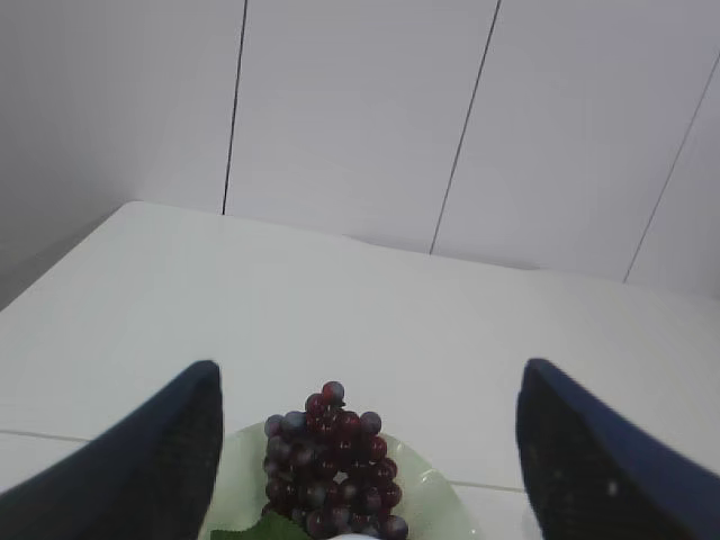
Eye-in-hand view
### Lining up with the grapes located at (336,462) — what's the left/right and up/down move for the gripper (centimetres)? Round it. Reply in plain English.
Needs 2cm to the left and 20cm down to point at the grapes located at (336,462).

### what depth is the grapes located at (336,462) at
(Unit: centimetres) Round it. Reply in plain English.
The camera is 39cm from the grapes located at (336,462).

